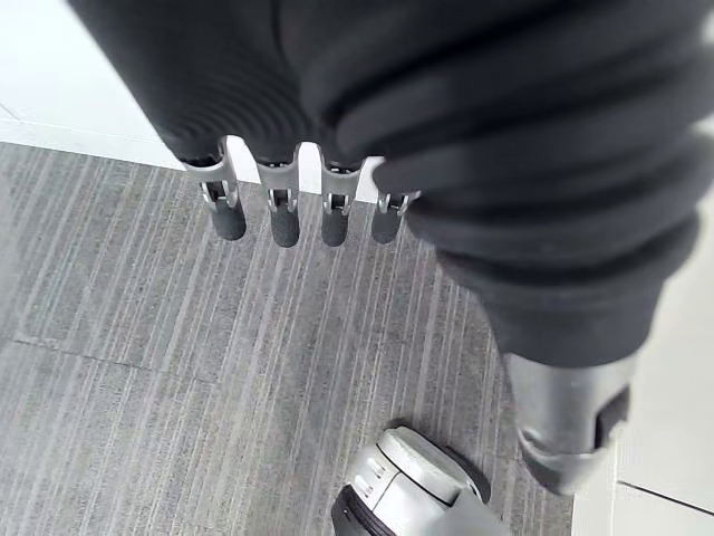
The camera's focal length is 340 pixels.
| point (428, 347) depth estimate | 60.8cm. |
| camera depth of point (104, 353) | 60.8cm. |
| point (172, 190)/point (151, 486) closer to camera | Point (151, 486). |
